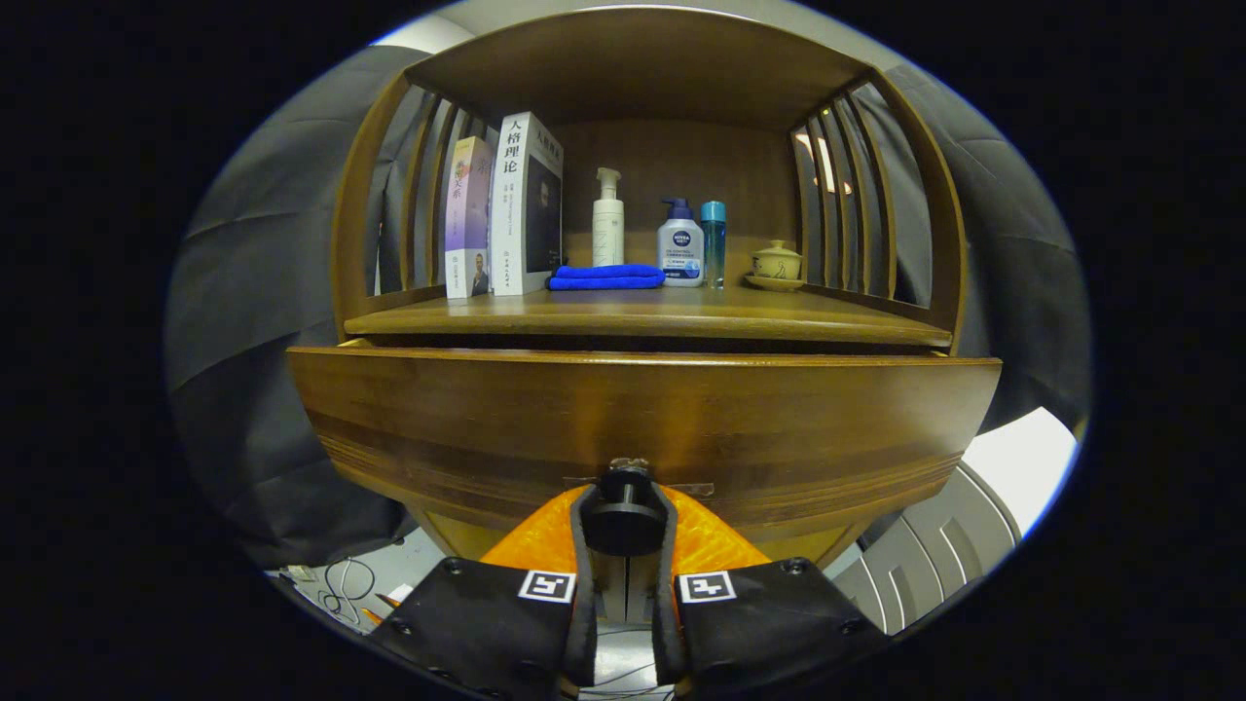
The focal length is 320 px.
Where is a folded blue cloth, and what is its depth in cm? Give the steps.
Position in the image: (605, 277)
Opposite edges: (550, 279), (665, 275)
Size in pixels = √((665 − 550)² + (279 − 275)²) = 115 px
Physical size ≈ 13.4 cm
Distance = focal length × physical size / size in pixels = 320 × 13.4 / 115 = 37.3 cm
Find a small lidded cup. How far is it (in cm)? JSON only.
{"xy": [777, 263], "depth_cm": 37.4}
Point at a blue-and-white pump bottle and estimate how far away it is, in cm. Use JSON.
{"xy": [680, 245], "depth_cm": 37.5}
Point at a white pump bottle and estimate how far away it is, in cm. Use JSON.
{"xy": [608, 219], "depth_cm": 38.1}
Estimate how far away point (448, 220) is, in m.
0.285
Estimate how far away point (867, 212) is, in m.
0.249
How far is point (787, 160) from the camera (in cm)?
40.0
